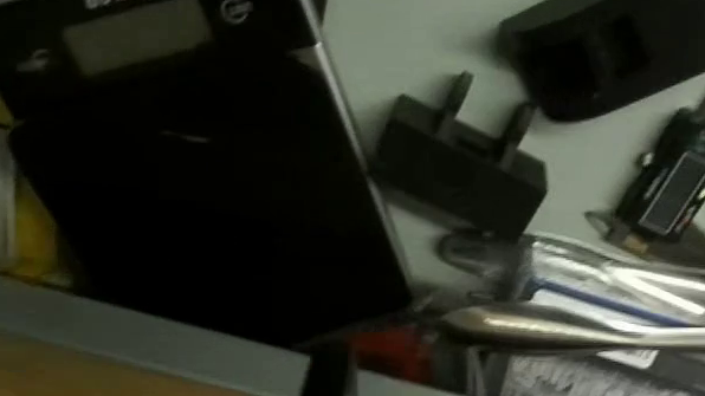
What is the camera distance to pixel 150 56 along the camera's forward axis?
1.245 ft

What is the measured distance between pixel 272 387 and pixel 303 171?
98mm

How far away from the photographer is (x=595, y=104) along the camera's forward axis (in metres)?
0.358

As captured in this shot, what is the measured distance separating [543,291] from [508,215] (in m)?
0.042

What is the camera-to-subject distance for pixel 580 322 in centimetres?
39.5

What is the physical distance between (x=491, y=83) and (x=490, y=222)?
65mm

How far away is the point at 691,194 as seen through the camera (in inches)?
15.59

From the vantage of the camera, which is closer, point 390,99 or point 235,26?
point 235,26

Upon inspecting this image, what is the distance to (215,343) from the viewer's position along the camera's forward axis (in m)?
0.373

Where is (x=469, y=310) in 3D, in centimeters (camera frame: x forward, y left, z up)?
(40.4, -5.5, -5.3)

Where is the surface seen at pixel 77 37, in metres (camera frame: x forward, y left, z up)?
(0.381, 0.114, 0.067)

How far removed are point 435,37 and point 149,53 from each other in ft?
0.409

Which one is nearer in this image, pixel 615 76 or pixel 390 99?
pixel 615 76

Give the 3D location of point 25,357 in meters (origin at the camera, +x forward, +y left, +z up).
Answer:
(0.342, 0.125, -0.062)

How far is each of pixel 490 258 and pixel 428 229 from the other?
0.112ft

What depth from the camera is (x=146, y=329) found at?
0.372 m

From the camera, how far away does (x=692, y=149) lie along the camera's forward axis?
38.7cm

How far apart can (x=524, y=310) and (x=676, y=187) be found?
91 mm

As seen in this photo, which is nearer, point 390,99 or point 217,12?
point 217,12

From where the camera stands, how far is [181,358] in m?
0.359

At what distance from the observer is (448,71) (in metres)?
0.403
